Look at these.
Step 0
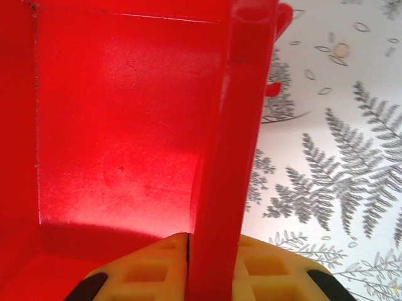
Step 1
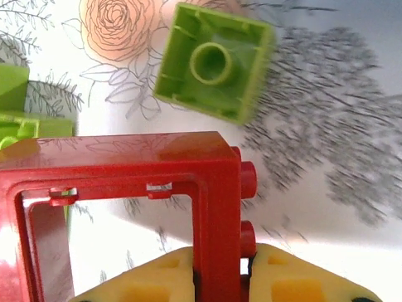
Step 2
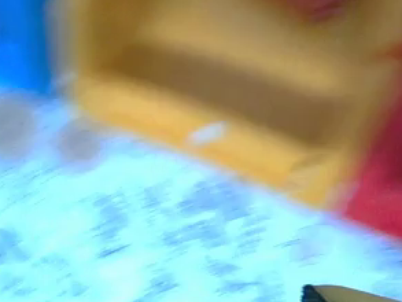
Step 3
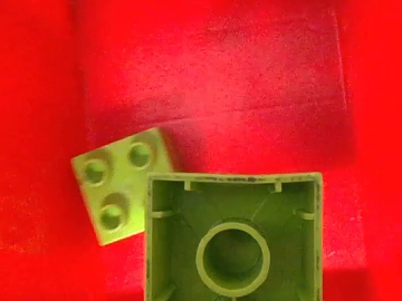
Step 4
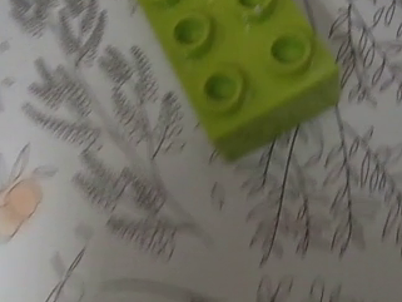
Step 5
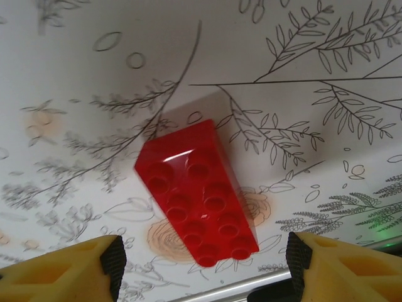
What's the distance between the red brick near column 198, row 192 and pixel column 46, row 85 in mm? 72
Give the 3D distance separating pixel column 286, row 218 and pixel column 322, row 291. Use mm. 60
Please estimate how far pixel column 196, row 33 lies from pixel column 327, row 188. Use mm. 92
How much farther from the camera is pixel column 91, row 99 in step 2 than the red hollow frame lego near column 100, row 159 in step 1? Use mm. 156
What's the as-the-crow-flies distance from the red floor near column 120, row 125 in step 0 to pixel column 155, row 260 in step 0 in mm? 81
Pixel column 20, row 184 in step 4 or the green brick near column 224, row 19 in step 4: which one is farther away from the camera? pixel column 20, row 184 in step 4
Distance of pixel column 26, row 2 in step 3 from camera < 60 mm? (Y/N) N.
